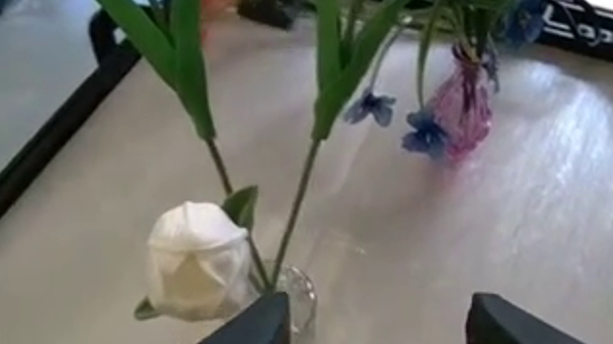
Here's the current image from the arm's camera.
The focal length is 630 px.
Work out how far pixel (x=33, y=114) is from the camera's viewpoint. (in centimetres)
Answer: around 179.9 centimetres
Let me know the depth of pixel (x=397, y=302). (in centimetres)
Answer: around 49.2 centimetres
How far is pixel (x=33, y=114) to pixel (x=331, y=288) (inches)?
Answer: around 60.7 inches
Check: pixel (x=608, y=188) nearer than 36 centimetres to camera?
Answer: nope
